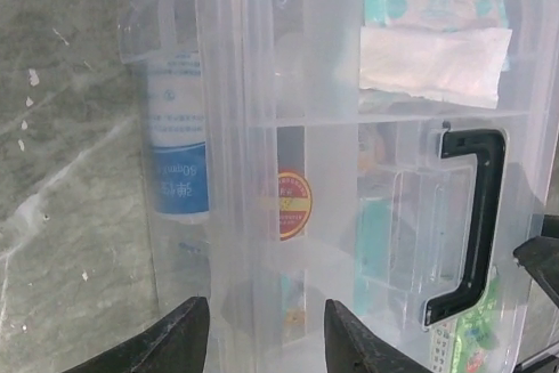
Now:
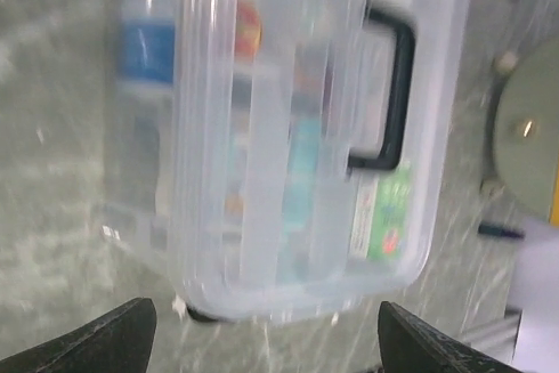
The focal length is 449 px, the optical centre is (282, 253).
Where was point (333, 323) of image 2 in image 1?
hidden
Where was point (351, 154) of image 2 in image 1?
[429, 306]
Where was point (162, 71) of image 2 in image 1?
[202, 197]
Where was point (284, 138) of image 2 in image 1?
hidden
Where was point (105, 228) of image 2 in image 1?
hidden
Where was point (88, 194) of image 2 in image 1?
[140, 318]
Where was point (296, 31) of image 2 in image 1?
[353, 199]
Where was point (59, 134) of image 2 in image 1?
[104, 268]
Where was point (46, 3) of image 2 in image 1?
[71, 142]
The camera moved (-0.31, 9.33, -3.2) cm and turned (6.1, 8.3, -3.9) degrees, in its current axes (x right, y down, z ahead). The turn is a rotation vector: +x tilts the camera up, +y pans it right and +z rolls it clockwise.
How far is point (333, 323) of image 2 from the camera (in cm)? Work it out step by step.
Match in image 1: hidden, so can't triangulate
Estimated depth ~ 45.0 cm
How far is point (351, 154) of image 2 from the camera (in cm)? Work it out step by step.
Match in image 1: (429, 306)
Lens distortion: small
Without the rotation = (429, 306) rotated by (-6.1, -8.3, 3.9) degrees = (356, 360)
Shift in y = 360 - 154 = 206 px
Pixels from centre = 360 - 253 = 107 px
Depth = (focal length * move down - pixels from centre * move ahead) / shift = (449 * 9.33 - 107 * (-3.2)) / 206 = (4189.17 - (-342.4)) / 206 = 4531.57 / 206 = 22.0 cm
